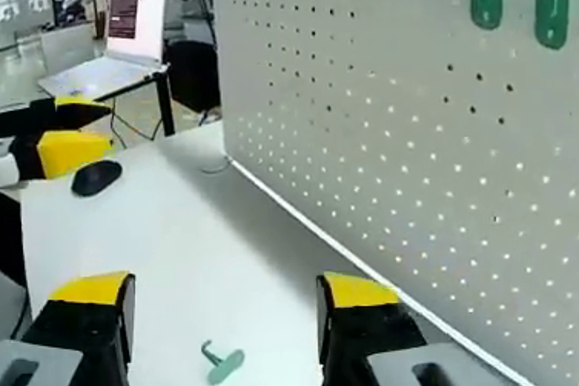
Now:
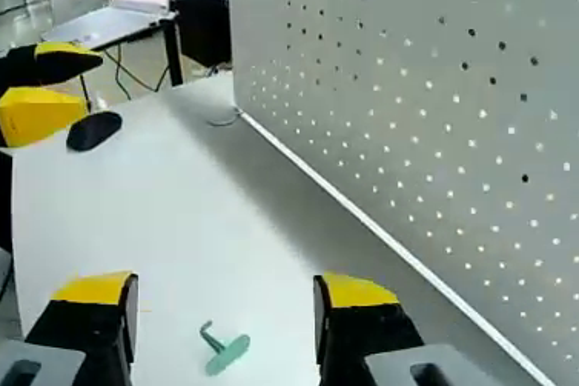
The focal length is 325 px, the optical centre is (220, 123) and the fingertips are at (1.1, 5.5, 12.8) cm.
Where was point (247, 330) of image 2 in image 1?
[241, 346]
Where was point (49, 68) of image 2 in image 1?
[68, 117]
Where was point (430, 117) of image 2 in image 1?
[391, 162]
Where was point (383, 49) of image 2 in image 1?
[348, 105]
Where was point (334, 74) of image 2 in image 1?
[309, 127]
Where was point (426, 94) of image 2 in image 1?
[387, 143]
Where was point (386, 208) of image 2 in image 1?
[360, 239]
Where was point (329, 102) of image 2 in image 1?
[307, 150]
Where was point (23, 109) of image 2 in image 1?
[62, 148]
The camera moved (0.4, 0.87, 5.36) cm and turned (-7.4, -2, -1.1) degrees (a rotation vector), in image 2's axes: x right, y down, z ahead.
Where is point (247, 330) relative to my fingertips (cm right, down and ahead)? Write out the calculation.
In image 1: (241, 346)
Lens distortion: too large to triangulate
Depth ≈ 23.7 cm
Right of the camera ≈ 2.3 cm
Down from the camera ≈ 17.7 cm
Offset = (right, down, depth) - fingertips = (2.3, 17.7, 23.7) - (1.1, 5.5, 12.8) = (1.2, 12.2, 10.9) cm
Is that point where the fingertips would close? no
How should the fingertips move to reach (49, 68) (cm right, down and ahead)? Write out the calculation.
In image 1: (68, 117)
Lens distortion: too large to triangulate
Depth ≈ 19.2 cm
Right of the camera ≈ -11.3 cm
Down from the camera ≈ -3.6 cm
Offset = (right, down, depth) - fingertips = (-11.3, -3.6, 19.2) - (1.1, 5.5, 12.8) = (-12.4, -9.1, 6.4) cm
Is that point where the fingertips would close? no
